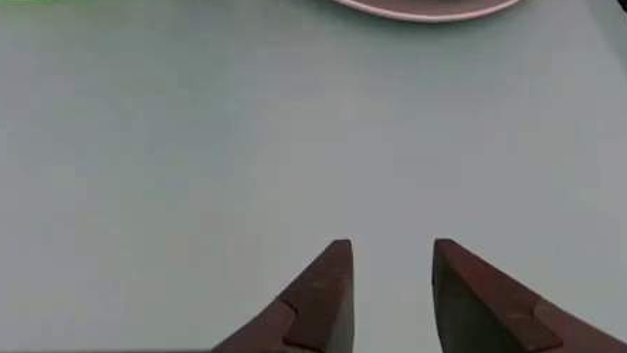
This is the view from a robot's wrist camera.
Order the spot at pixel x=566, y=329 and the spot at pixel x=71, y=244 by distance to the camera: which is closest?
(1) the spot at pixel x=566, y=329
(2) the spot at pixel x=71, y=244
(1) the spot at pixel x=566, y=329
From the camera, how far is the spot at pixel x=189, y=335?
(1) 2.3 inches
(2) 4.5 inches
(3) 1.1 inches
(4) 9.0 inches
(4) 9.0 inches
Camera-to-spot at pixel x=308, y=255 range?
(1) 9.8 inches
(2) 20.4 inches
(1) 9.8 inches
How far into the scene is the spot at pixel x=202, y=26, counting from the camera?
(1) 12.0 inches
(2) 17.4 inches
(1) 12.0 inches
